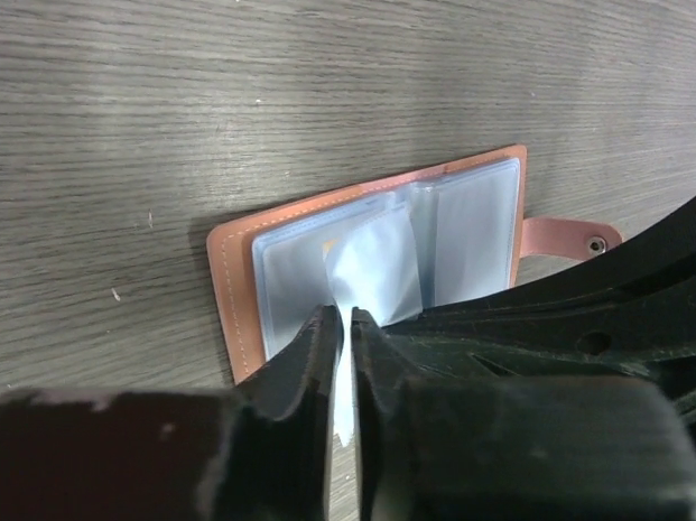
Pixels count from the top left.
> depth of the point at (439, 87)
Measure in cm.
16.7 cm
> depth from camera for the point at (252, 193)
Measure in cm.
13.4 cm
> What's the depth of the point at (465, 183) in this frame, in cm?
18.5 cm
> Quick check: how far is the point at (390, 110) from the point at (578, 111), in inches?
5.2 in
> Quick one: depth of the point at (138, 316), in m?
0.124 m
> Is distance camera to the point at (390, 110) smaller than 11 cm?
no
